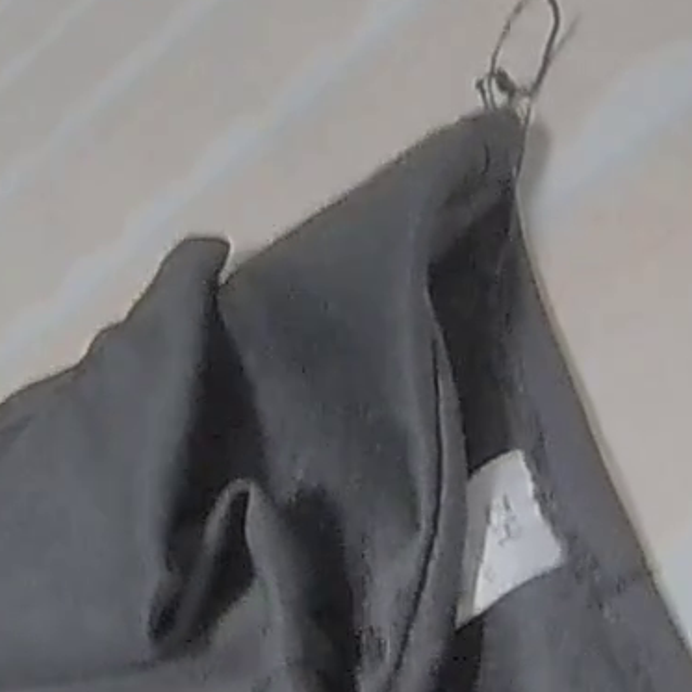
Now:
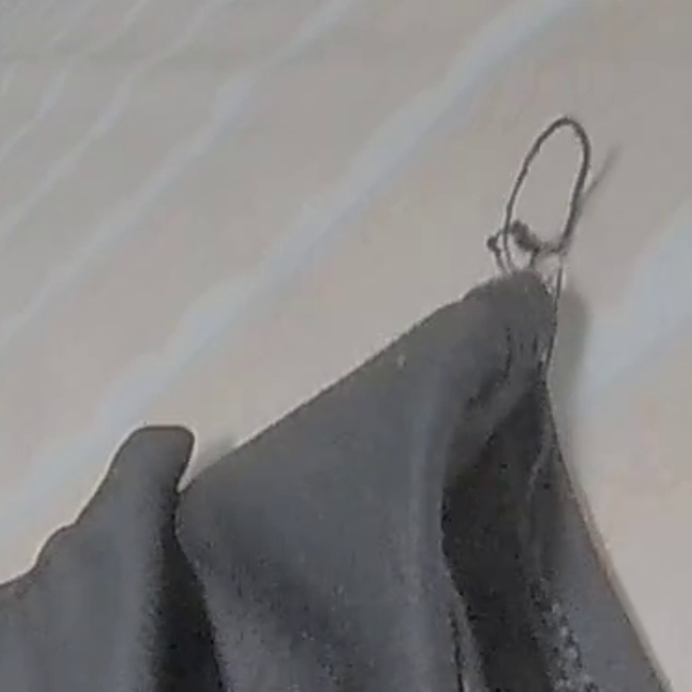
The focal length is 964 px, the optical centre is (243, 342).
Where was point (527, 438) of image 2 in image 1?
[497, 233]
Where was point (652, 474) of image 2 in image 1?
[591, 263]
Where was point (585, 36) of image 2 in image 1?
out of view
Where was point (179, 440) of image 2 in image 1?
[216, 245]
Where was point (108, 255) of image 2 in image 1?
[126, 94]
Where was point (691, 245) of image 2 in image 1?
[629, 95]
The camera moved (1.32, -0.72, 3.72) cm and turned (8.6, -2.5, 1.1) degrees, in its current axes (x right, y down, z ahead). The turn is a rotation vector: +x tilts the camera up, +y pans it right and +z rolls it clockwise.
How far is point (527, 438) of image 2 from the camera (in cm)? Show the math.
In image 1: (497, 233)
Lens distortion: small
With the camera's turn undone = (497, 233) rotated by (-8.6, 2.5, -1.1) degrees = (540, 372)
Parallax in y = 372 - 438 = -66 px
Pixels from centre = 372 - 342 = 30 px
Depth = (focal length · move down - pixels from centre · move ahead) / parallax = (964 · (-0.72) - 30 · 3.72) / (-66) = (-694.08 - 111.6) / (-66) = -805.68 / (-66) = 12.2 cm
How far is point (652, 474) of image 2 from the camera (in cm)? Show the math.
In image 1: (591, 263)
Lens distortion: too large to triangulate
Estimated depth ≈ 11.0 cm
